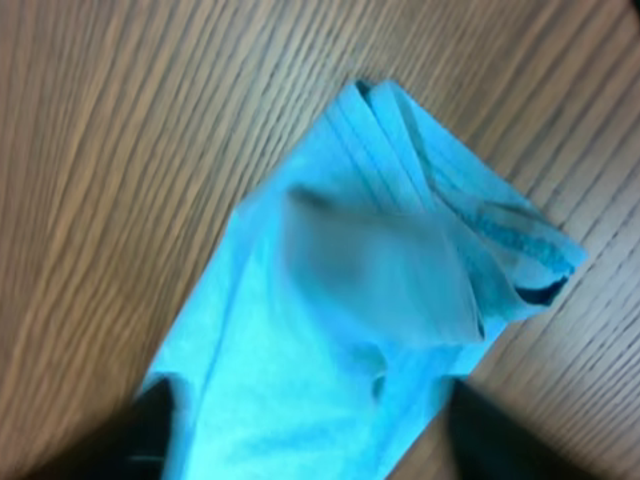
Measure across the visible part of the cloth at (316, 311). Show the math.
Actual size: about 14.2 cm
Edge pixels: (227, 229), (431, 416)
Apparent size = sqrt((431 - 227)^2 + (416 - 229)^2) = 277 px
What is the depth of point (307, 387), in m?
0.22
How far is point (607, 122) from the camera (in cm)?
17.2
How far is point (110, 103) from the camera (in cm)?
21.0
